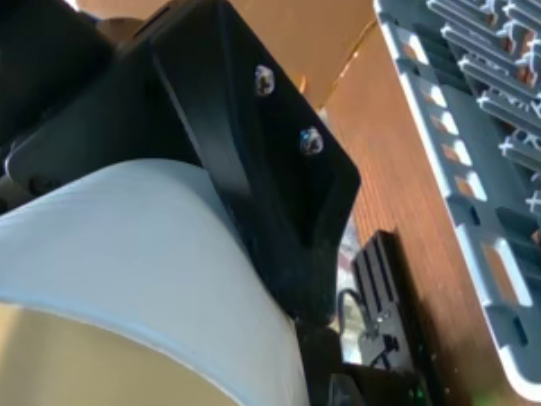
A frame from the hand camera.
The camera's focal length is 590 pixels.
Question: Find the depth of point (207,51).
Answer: 0.130 m

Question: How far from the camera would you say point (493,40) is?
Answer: 0.535 m

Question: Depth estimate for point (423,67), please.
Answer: 0.536 m

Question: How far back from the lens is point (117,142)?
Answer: 0.153 m

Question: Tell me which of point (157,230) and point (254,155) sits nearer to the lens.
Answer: point (157,230)

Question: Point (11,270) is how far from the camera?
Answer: 0.065 m

